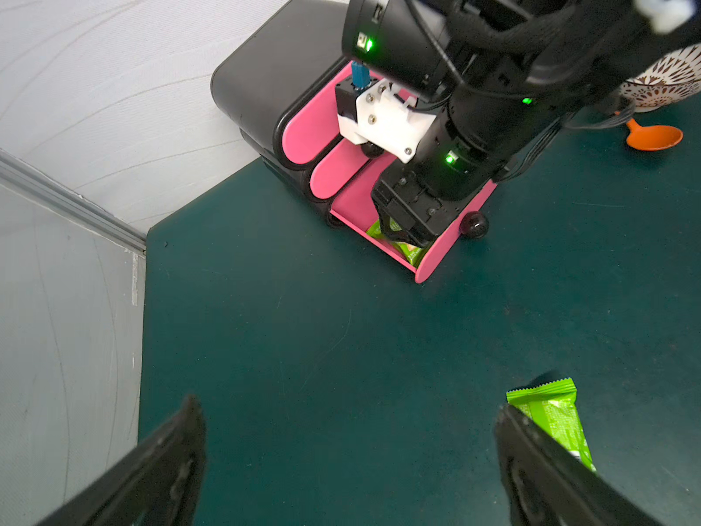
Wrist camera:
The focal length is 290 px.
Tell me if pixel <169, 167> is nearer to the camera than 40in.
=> yes
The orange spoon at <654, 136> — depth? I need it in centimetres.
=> It's about 31.4cm away.
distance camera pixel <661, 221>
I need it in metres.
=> Around 0.287m.
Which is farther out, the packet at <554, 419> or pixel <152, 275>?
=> Pixel <152, 275>, I'd say.
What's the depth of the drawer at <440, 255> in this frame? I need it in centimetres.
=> Approximately 34.3cm.
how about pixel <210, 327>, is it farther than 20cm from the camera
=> yes
